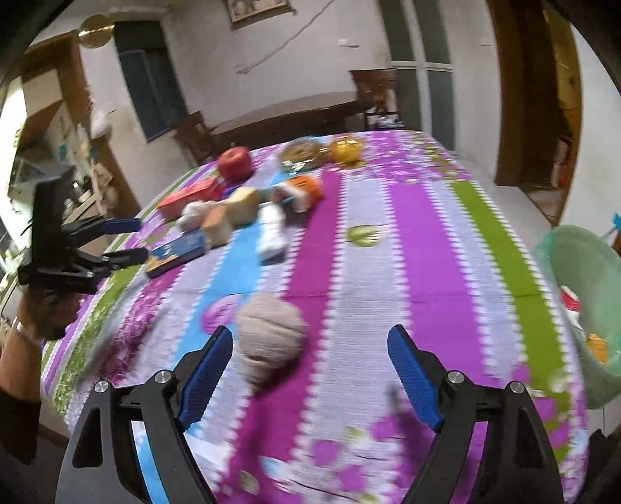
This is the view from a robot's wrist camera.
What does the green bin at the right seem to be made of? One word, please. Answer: Plastic
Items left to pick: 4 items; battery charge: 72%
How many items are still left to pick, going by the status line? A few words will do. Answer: 4 items
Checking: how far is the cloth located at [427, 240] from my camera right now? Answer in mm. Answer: 222 mm
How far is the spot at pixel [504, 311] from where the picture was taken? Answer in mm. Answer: 143 mm
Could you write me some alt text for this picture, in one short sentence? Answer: A gripper reaches over a colorful striped tablecloth scattered with small objects.
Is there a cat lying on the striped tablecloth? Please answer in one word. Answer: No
